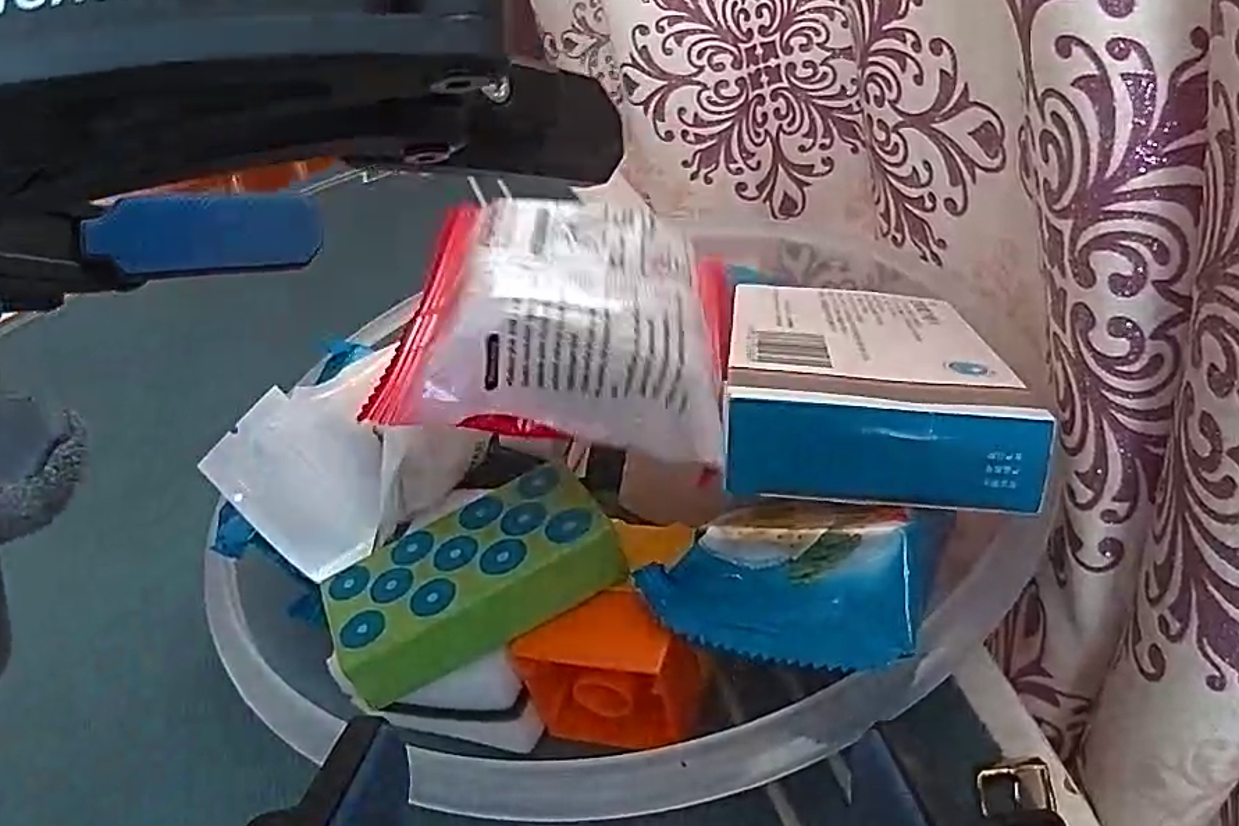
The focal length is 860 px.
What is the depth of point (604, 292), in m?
0.156
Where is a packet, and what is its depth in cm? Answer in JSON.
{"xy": [583, 330], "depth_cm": 15.2}
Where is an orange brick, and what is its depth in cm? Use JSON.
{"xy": [611, 691], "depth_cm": 16.9}
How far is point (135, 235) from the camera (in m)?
0.148
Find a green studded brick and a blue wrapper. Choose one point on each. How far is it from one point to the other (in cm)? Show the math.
Green studded brick: at (472, 580), depth ≈ 16.3 cm
Blue wrapper: at (805, 608), depth ≈ 14.4 cm
Offset in the image plane ≈ 6.1 cm
Depth offset = 16.3 - 14.4 = 1.9 cm
Distance = √(offset in the image plane² + depth offset²) = √(6.1² + 1.9²) = 6.4 cm
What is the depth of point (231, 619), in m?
0.184
